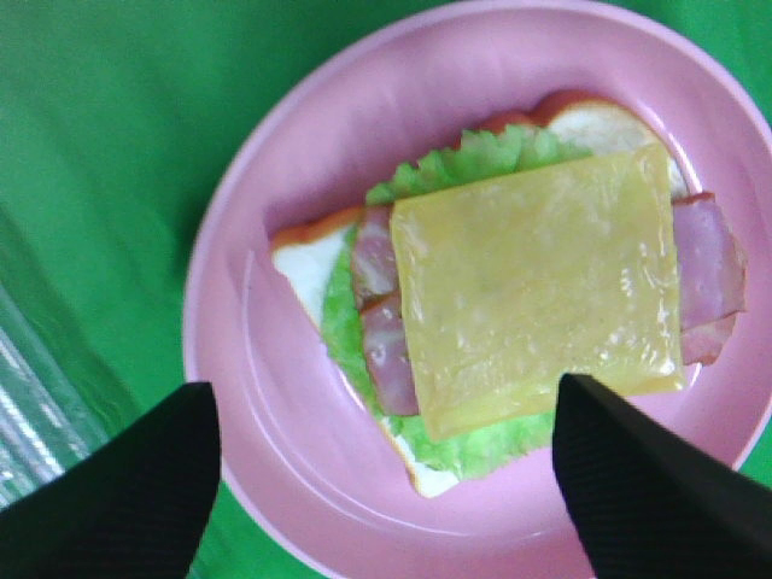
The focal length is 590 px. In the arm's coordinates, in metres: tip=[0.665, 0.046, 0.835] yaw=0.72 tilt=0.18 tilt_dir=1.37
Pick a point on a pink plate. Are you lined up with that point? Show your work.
Pink plate: pixel (311, 469)
Spot straight below the gripper: (348, 306)
Error right in the image ~ -0.012 m
Error up in the image ~ -0.070 m
Image right, in the arm's axes = (cos(yaw), sin(yaw)) = (cos(0.72), sin(0.72)) = (0.752, 0.659)
Image up, in the arm's axes = (-sin(yaw), cos(yaw)) = (-0.659, 0.752)
Move = error right * image right + error up * image up = -0.012 * (0.752, 0.659) + (-0.070) * (-0.659, 0.752) = (0.037, -0.061) m
New position = tip + move = (0.665, 0.046) + (0.037, -0.061) = (0.702, -0.015) m
Length of the move = sqrt(0.037**2 + (-0.061)**2) = 0.071 m
Lined up (within 0.02 m)? 0.071 >= 0.02, so no
